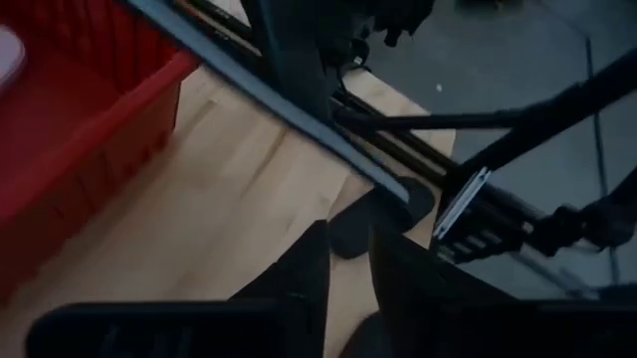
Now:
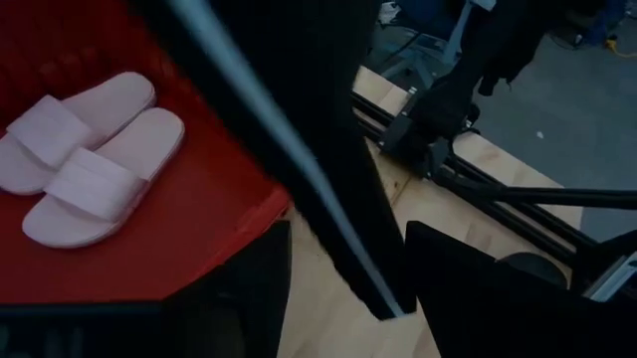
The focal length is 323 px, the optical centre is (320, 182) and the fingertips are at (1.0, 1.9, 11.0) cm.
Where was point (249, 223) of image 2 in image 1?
[85, 131]
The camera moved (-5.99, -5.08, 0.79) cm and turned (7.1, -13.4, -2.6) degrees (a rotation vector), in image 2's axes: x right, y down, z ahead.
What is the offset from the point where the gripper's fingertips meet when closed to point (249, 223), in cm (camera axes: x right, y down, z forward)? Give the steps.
Match in image 1: (85, 131)
Lens distortion: small
With the camera's turn undone = (85, 131) rotated by (-7.1, 13.4, 2.6) degrees = (189, 168)
Disparity in x = 189 − 249 = -60 px
Pixels from centre = 189 − 320 = -131 px
Depth = (focal length × move right − pixels from centre × move ahead) ÷ disparity = (323 × (-5.99) − (-131) × 0.79) ÷ (-60) = (-1934.77 − (-103.49)) ÷ (-60) = -1831.28 ÷ (-60) = 30.5 cm
Right of the camera = (x − centre x) × depth ÷ focal length = (249 − 320) × 30.5 ÷ 323 = -6.7 cm
Down from the camera = (y − centre y) × depth ÷ focal length = (223 − 182) × 30.5 ÷ 323 = 3.9 cm
Offset = (right, down, depth) − fingertips = (-6.7, 3.9, 30.5) − (1.0, 1.9, 11.0) = (-7.7, 2.0, 19.5) cm
Is that point where the fingertips would close? no
